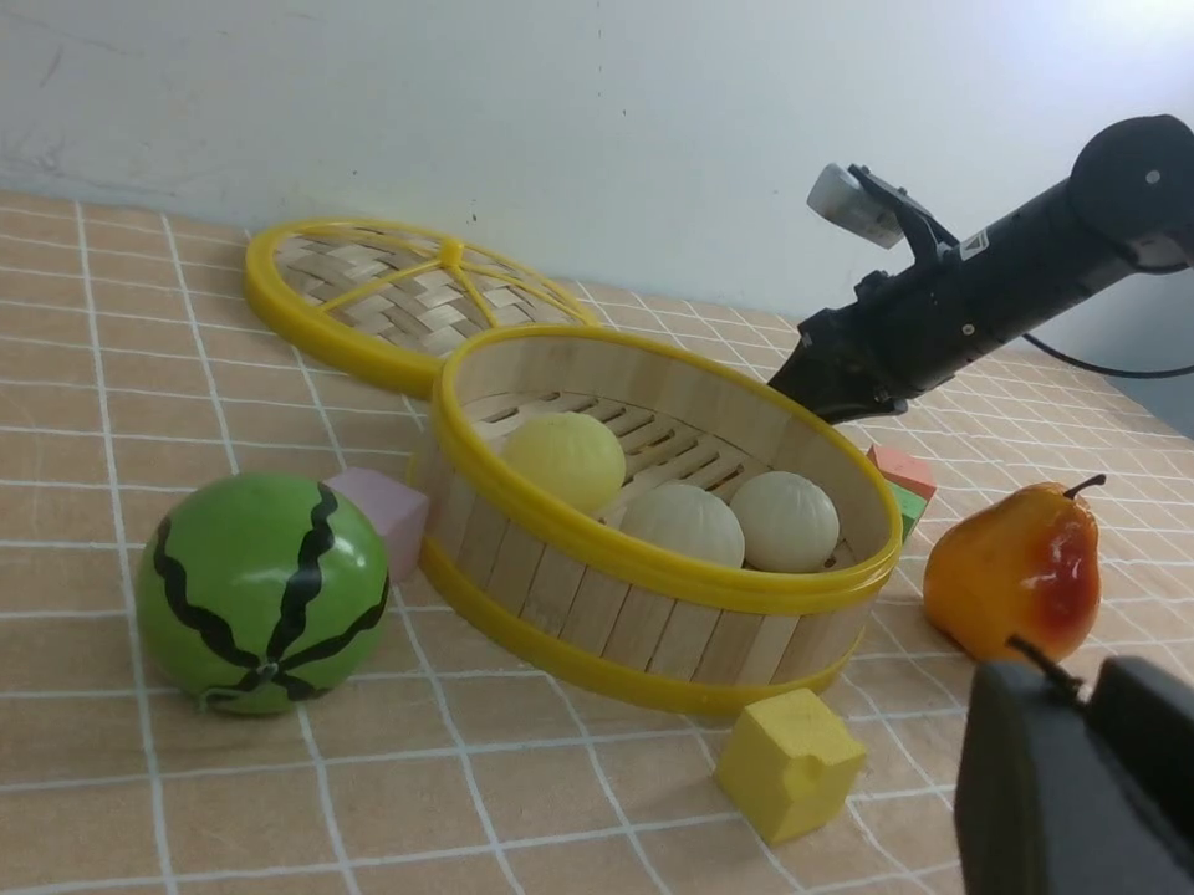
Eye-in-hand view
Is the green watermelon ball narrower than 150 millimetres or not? yes
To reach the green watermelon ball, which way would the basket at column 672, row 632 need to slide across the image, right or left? left
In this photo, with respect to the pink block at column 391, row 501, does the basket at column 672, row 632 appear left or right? right
